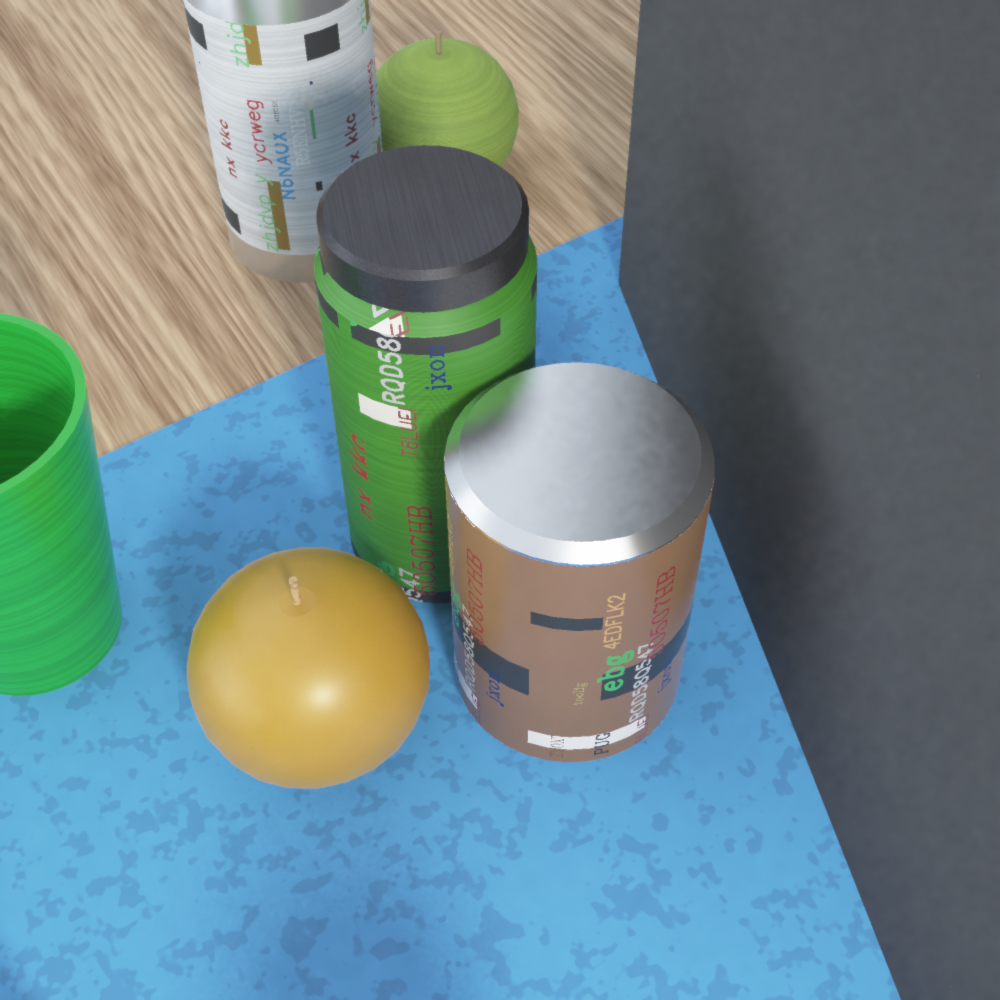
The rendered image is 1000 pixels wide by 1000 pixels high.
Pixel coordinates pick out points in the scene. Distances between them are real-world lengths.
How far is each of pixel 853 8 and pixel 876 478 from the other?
4.43 inches

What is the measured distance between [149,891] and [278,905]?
3.9 cm

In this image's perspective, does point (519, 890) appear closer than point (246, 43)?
Yes

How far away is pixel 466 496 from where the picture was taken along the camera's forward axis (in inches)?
14.57

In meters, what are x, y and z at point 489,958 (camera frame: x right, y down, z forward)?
(-0.003, 0.131, 0.400)

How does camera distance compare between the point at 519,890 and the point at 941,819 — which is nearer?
the point at 941,819

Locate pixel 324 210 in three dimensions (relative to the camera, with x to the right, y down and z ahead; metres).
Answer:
(-0.048, -0.080, 0.384)

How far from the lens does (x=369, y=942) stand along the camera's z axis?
0.403 m

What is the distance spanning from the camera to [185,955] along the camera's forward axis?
401mm

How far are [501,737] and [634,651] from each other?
65mm

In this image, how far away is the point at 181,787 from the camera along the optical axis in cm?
43.6

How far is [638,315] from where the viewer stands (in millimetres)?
563

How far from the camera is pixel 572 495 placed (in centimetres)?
36.8

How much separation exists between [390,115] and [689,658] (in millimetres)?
271

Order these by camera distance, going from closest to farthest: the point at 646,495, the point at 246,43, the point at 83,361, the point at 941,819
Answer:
1. the point at 941,819
2. the point at 646,495
3. the point at 246,43
4. the point at 83,361

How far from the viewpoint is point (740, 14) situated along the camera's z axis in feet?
1.292

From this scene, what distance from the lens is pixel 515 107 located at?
60.6 centimetres

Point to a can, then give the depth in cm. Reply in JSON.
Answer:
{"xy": [574, 556], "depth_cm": 35.8}
